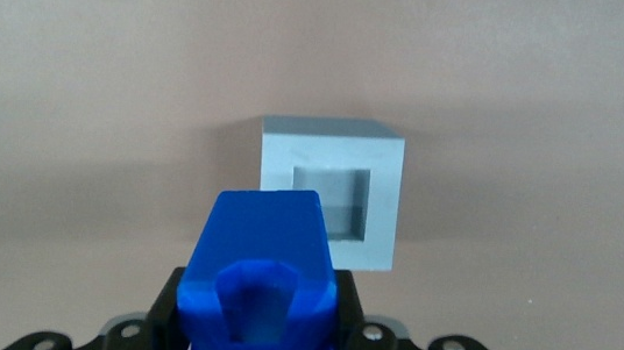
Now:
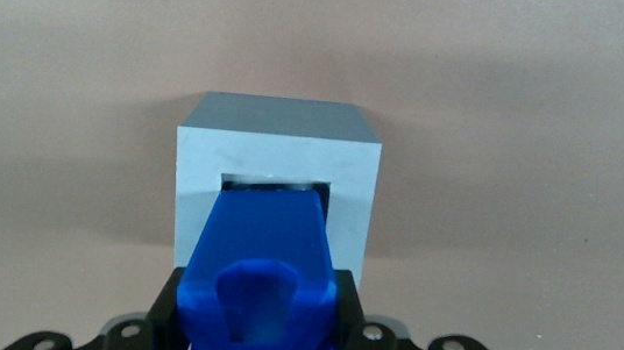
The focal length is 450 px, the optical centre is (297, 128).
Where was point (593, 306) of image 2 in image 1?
[570, 272]
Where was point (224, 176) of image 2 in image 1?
[295, 168]
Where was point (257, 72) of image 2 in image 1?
[299, 98]
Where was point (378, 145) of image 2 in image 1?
[403, 141]
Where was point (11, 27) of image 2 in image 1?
[109, 73]
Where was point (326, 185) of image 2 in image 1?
[367, 171]
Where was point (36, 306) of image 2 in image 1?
[119, 303]
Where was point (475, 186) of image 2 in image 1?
[469, 178]
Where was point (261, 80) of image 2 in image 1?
[302, 104]
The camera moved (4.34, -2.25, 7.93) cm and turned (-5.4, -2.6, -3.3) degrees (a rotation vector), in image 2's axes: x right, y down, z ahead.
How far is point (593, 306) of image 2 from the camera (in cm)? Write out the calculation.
Match in image 1: (570, 272)
Lens distortion: small
Without the rotation = (570, 272) rotated by (5.4, 2.6, 3.3) degrees = (583, 246)
Parallax in y = 246 - 306 = -60 px
Pixels from centre = 246 - 128 = 118 px
Depth = (focal length * move down - pixels from centre * move ahead) / parallax = (450 * (-2.25) - 118 * 7.93) / (-60) = (-1012.5 - 935.74) / (-60) = -1948.24 / (-60) = 32.5 cm
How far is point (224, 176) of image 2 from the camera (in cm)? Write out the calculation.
Match in image 1: (295, 168)
Lens distortion: small
Without the rotation = (295, 168) rotated by (5.4, 2.6, 3.3) degrees = (314, 126)
Parallax in x = 314 - 224 = 90 px
Pixels from centre = 314 - 297 = 17 px
Depth = (focal length * move right - pixels from centre * move ahead) / parallax = (450 * 4.34 - 17 * 7.93) / 90 = (1953 - 134.81) / 90 = 1818.19 / 90 = 20.2 cm
